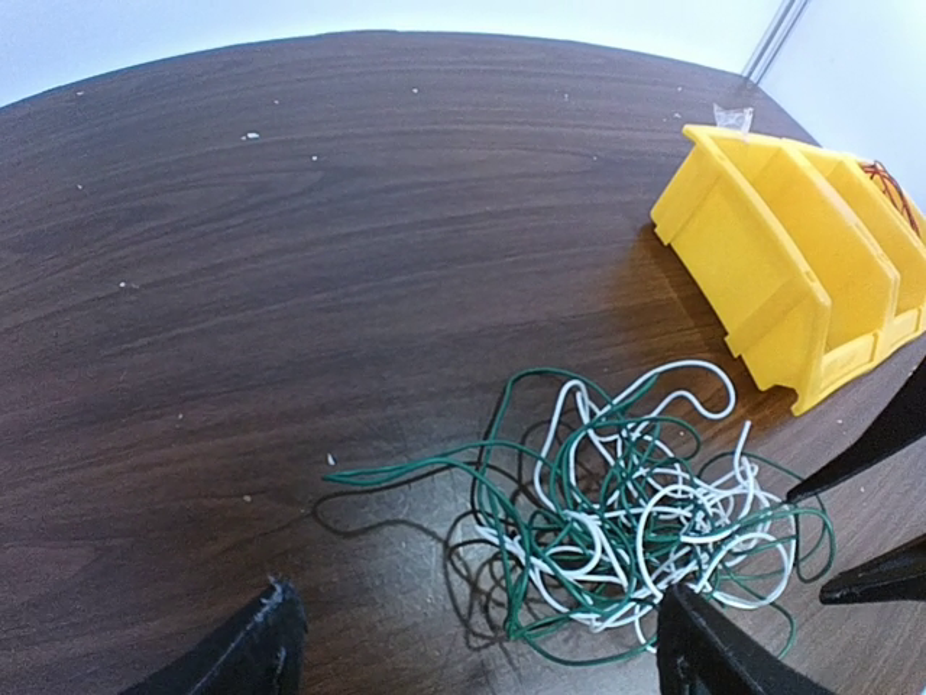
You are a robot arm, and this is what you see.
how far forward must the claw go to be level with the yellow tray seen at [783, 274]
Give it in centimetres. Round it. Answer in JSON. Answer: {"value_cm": 16}
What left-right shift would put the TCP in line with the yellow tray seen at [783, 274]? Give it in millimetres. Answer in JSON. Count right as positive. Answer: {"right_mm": 163}
